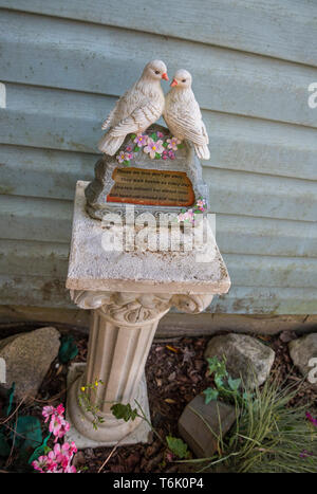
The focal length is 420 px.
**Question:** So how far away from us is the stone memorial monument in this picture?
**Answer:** 76.9 cm

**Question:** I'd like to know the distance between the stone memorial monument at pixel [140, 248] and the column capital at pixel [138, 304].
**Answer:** 11.5 cm

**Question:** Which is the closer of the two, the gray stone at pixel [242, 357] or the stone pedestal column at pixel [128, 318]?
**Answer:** the stone pedestal column

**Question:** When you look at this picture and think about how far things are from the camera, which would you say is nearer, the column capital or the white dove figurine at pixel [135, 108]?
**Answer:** the white dove figurine

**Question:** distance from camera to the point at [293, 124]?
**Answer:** 97.9 cm

